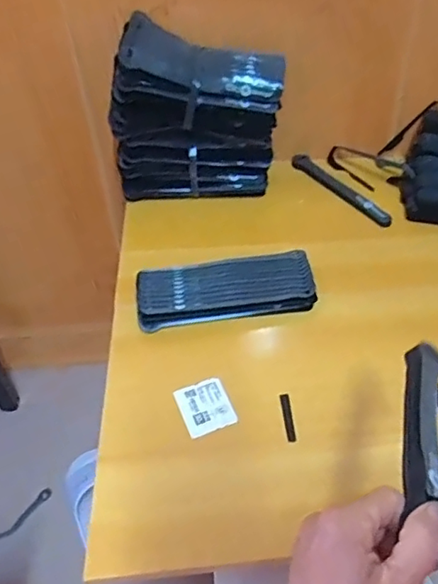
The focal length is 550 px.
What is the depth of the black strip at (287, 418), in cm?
55.7
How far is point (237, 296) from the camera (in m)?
0.64
